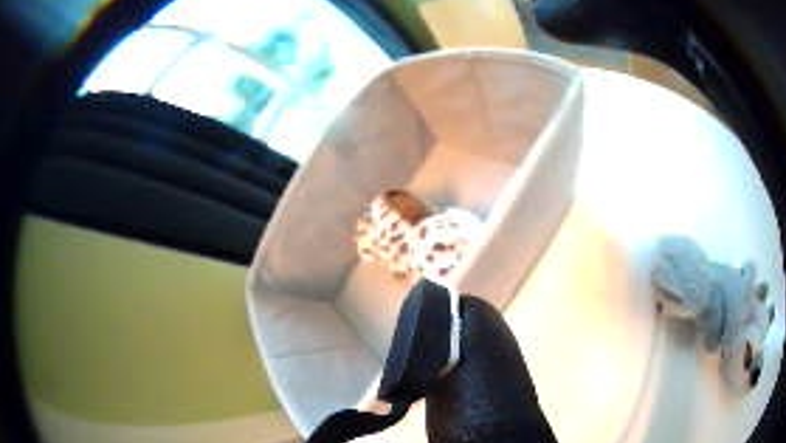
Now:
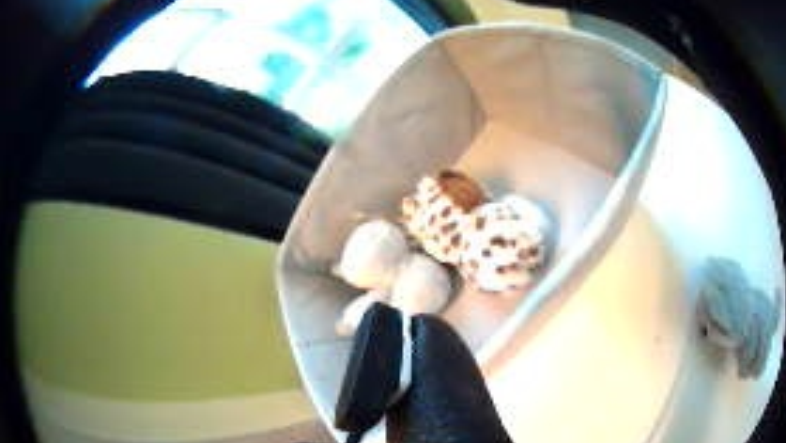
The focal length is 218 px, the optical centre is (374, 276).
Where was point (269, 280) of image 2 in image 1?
[241, 303]
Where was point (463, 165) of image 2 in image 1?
[413, 186]
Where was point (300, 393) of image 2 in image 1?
[272, 414]
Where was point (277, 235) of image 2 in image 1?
[247, 260]
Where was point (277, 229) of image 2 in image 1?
[247, 255]
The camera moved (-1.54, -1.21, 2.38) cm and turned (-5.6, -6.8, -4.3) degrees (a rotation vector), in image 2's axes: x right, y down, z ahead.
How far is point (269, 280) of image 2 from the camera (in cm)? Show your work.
In image 1: (241, 303)
Lens distortion: too large to triangulate
Estimated depth ≈ 38.5 cm
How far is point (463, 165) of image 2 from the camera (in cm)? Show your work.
In image 1: (413, 186)
Lens distortion: too large to triangulate
Estimated depth ≈ 26.6 cm
